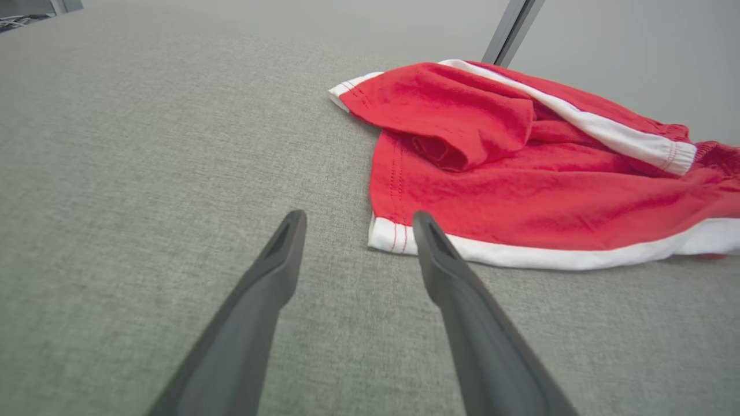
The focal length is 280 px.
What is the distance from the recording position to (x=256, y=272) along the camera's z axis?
0.077 m

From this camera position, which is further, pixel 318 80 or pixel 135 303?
pixel 318 80

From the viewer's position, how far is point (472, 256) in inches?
5.83

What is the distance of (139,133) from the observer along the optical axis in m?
0.166

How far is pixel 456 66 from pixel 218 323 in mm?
247

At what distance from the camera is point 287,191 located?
0.157 meters

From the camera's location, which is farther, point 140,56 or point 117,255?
point 140,56

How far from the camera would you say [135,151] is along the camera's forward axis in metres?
0.156

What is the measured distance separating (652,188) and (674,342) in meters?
0.094

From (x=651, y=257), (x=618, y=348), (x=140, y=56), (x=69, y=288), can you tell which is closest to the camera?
(x=69, y=288)

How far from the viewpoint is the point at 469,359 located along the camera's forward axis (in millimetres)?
62

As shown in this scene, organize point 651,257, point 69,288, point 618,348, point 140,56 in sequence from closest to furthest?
1. point 69,288
2. point 618,348
3. point 651,257
4. point 140,56

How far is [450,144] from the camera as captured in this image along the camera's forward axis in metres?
0.171

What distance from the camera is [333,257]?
5.37 inches

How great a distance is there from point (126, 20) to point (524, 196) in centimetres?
41.4

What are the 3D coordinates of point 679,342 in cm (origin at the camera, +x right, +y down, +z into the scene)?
(16.7, 8.0, 14.4)

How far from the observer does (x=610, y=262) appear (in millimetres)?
158

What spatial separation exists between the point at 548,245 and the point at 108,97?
0.960 feet

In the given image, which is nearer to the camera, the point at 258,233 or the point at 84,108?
the point at 258,233

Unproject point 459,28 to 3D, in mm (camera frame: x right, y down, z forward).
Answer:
(187, -358, 597)

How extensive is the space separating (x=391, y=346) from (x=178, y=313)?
8.6 centimetres

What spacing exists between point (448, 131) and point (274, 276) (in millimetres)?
142

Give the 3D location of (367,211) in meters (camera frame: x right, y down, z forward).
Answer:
(-0.002, 0.008, 0.159)
